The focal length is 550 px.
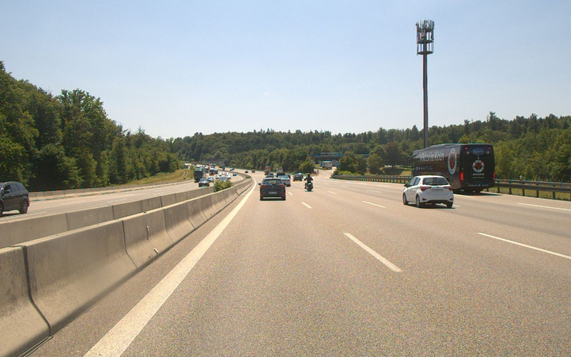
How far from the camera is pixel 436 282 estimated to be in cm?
844

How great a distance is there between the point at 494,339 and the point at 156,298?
420 centimetres

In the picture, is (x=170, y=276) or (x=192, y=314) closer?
(x=192, y=314)

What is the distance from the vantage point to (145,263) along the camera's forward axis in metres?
9.34

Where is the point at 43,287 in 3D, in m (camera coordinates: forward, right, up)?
(5.41, -2.40, -1.03)

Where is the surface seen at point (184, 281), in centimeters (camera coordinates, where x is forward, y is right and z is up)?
(848, -157, -153)

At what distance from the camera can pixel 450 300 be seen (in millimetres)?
7175

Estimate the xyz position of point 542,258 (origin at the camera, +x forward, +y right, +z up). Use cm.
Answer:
(1182, 554, -164)

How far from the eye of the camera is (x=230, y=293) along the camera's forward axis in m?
7.67

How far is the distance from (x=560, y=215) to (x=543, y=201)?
10812 millimetres

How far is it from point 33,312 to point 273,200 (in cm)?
2906

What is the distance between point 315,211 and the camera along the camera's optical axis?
26590 mm

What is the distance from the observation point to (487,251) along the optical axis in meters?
12.2

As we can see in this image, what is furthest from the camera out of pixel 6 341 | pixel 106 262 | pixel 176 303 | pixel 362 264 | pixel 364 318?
pixel 362 264

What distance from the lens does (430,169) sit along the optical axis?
150 ft

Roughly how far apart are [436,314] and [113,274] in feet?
14.3

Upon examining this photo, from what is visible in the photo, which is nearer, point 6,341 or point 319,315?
point 6,341

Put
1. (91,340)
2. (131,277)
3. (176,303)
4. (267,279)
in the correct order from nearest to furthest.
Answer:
(91,340)
(176,303)
(131,277)
(267,279)

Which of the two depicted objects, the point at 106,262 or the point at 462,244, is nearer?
the point at 106,262

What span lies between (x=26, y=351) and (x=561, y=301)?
6.74m

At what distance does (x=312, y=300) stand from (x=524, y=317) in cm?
258

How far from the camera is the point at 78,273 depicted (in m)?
6.43

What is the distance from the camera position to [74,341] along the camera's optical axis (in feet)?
17.4
